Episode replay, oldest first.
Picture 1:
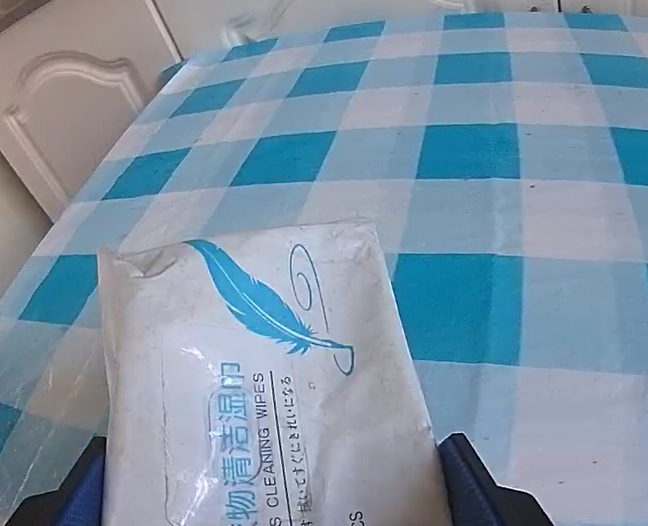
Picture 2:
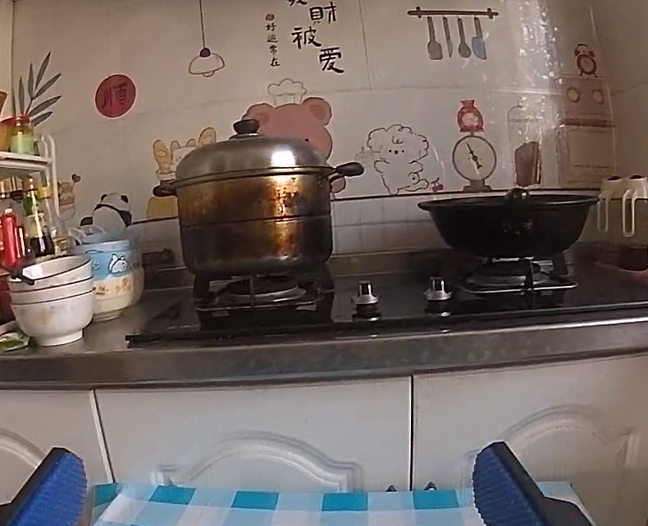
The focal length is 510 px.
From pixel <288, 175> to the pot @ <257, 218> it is 80 millimetres.
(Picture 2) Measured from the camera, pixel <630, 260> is 913 millimetres away.
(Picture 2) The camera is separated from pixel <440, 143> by 1096 millimetres.
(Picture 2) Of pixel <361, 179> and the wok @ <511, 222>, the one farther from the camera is pixel <361, 179>.
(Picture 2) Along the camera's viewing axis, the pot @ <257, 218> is 744 millimetres out.
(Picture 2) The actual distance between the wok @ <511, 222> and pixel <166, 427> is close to 576 millimetres.
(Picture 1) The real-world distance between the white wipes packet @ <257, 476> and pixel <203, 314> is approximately 43 millimetres.
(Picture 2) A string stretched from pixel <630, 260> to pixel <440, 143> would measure 488 millimetres.
